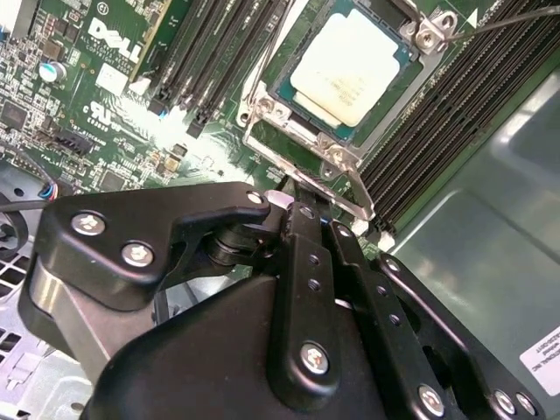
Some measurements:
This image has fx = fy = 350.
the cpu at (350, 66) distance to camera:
16.9cm
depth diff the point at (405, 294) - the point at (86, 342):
4.8cm
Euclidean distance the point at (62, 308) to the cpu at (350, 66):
15.6cm
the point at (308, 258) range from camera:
9.6cm
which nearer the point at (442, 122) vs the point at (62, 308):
The point at (62, 308)
